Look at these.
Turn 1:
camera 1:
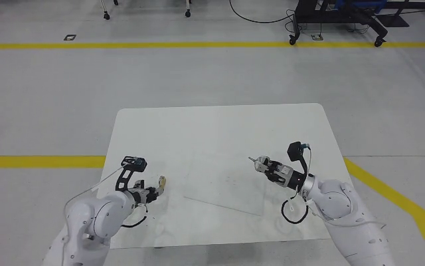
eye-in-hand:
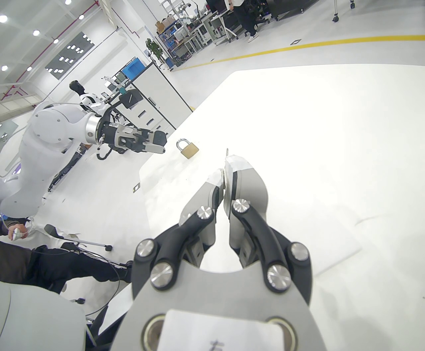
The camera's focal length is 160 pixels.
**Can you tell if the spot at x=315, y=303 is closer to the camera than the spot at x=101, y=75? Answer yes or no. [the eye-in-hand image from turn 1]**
yes

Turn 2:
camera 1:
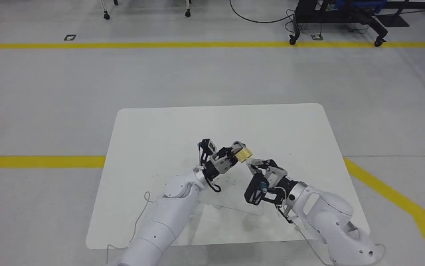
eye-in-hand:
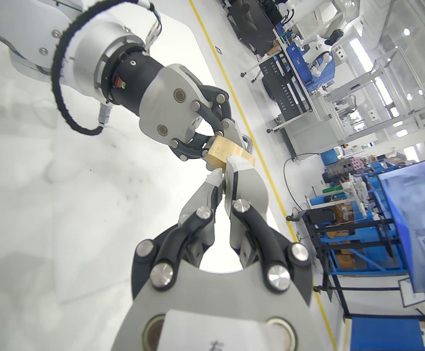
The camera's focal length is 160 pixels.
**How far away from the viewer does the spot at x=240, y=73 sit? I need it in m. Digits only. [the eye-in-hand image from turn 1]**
0.64

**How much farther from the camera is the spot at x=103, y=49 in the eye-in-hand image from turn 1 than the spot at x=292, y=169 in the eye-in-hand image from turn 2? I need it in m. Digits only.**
1.70

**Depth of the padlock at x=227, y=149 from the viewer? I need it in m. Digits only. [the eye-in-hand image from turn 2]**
0.15

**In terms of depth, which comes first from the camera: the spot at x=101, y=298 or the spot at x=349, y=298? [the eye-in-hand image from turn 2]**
spot at x=101, y=298

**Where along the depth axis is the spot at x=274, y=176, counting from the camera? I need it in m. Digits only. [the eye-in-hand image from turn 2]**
2.34

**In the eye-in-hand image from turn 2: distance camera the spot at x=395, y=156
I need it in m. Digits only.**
3.47

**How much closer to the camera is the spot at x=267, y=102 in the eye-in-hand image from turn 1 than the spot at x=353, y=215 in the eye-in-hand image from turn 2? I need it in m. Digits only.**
1.80

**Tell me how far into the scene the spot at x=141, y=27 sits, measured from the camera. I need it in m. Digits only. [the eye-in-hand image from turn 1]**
4.86

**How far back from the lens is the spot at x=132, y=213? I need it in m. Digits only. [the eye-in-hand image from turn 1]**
1.88

